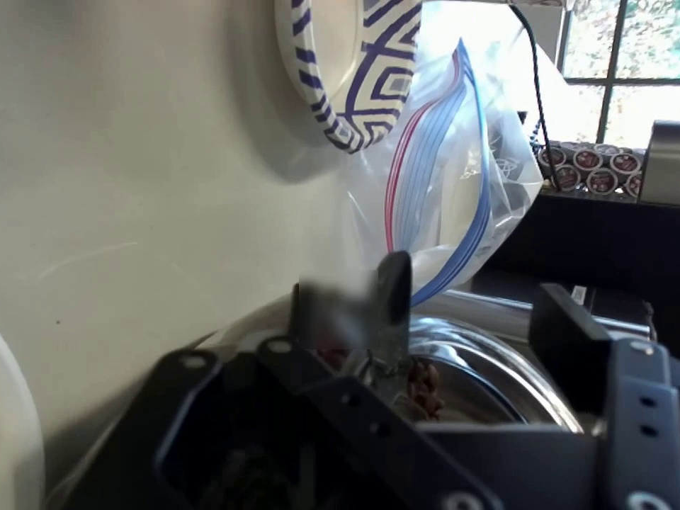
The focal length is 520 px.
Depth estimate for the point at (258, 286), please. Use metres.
about 0.30 metres

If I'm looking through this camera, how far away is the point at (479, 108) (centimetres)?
about 38 centimetres

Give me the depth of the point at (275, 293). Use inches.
about 12 inches

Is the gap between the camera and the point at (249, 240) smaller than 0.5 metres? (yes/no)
yes

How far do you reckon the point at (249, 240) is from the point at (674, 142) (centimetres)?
about 73 centimetres

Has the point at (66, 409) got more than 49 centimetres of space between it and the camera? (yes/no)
no

